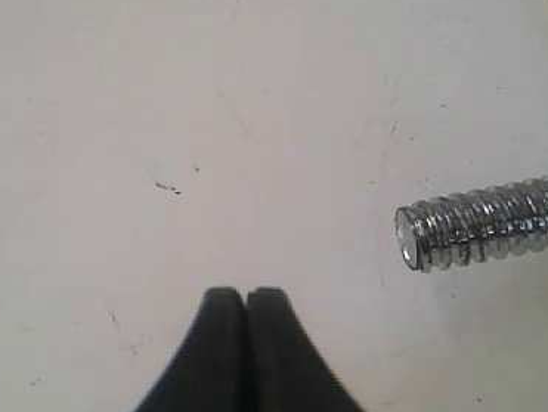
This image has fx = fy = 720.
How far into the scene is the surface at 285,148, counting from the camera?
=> approximately 12.7 in
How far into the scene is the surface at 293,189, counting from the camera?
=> approximately 12.0 in
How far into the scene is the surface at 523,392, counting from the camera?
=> approximately 9.3 in
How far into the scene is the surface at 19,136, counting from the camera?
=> approximately 13.2 in
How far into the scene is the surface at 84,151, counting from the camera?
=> approximately 12.8 in
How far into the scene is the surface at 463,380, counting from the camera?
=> approximately 9.5 in
